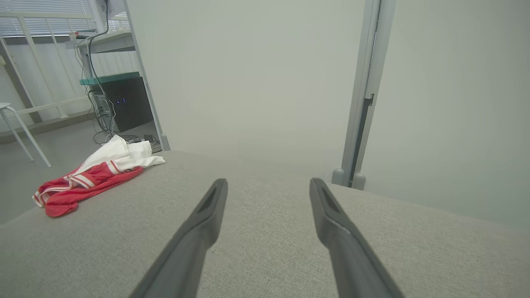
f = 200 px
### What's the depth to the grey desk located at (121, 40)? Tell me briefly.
120.5 centimetres.

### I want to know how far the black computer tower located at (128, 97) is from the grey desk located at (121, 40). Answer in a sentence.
They're about 102.5 centimetres apart.

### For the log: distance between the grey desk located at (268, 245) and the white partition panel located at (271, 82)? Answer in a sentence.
My estimate is 59.2 centimetres.

